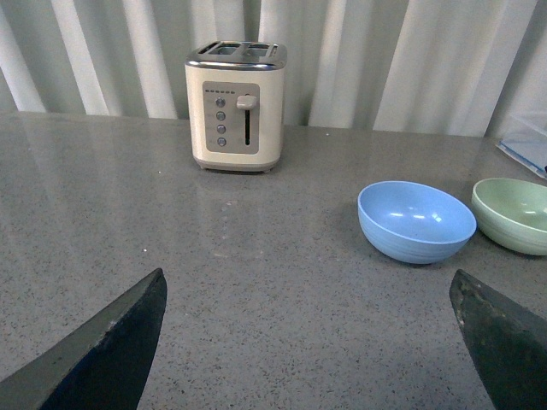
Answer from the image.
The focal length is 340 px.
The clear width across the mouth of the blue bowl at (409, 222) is 5in.
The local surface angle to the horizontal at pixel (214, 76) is 87°.
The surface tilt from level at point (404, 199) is 67°.
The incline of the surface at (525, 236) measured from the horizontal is 74°.
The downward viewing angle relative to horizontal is 31°.
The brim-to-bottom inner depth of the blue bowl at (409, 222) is 2in.
